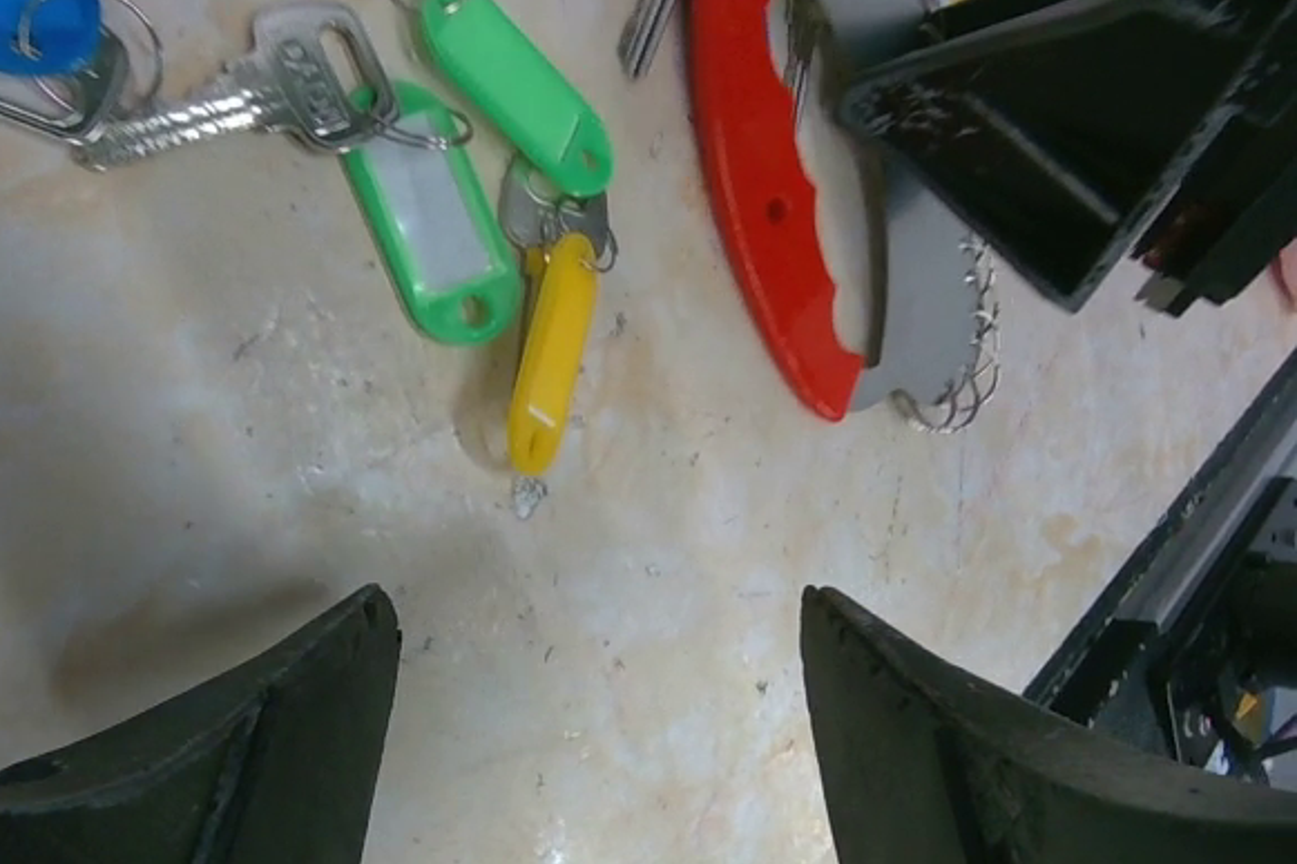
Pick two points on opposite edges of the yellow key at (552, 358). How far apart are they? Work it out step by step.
True size ≈ 4.7 cm
Opposite edges: (540, 473), (565, 236)
Size in pixels = √((565 - 540)² + (473 - 236)²) = 238 px
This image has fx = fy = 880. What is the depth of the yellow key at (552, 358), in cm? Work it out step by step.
Distance from the camera = focal length × true size / size in pixels = 880 × 4.7 / 238 = 17.4 cm
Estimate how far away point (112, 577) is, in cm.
13.3
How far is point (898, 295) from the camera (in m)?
0.247
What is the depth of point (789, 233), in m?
0.212
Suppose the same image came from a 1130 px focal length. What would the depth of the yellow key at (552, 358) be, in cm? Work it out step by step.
Distance from the camera = focal length × true size / size in pixels = 1130 × 4.7 / 238 = 22.3 cm
